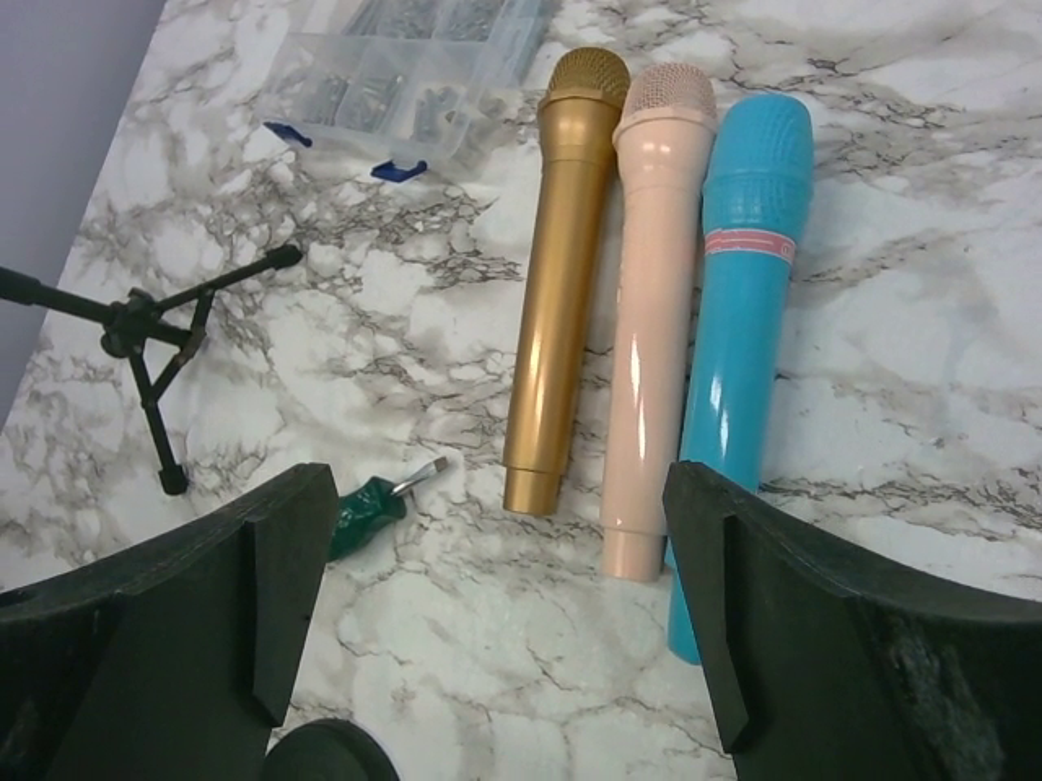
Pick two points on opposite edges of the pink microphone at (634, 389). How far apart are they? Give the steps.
Real size: about 22.7 cm
Edges: (613, 574), (673, 63)
Size in the image = sqrt((673 - 613)^2 + (574 - 63)^2) = 515 px
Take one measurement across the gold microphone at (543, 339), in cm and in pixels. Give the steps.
Real size: about 23.0 cm
Edges: (515, 512), (591, 48)
Size in the image = sqrt((591 - 515)^2 + (512 - 48)^2) = 470 px
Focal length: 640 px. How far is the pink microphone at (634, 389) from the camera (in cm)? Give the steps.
Distance from the camera = focal length * real size / size in the image = 640 * 22.7 / 515 = 28.2 cm
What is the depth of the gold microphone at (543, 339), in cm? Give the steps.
Distance from the camera = focal length * real size / size in the image = 640 * 23.0 / 470 = 31.3 cm
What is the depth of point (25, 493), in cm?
58.3
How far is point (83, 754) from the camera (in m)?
0.066
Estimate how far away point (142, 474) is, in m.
0.497
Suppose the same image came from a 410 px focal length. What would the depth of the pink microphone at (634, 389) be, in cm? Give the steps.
Distance from the camera = focal length * real size / size in the image = 410 * 22.7 / 515 = 18.1 cm
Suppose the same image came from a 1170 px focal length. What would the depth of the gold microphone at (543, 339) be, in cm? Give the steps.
Distance from the camera = focal length * real size / size in the image = 1170 * 23.0 / 470 = 57.3 cm
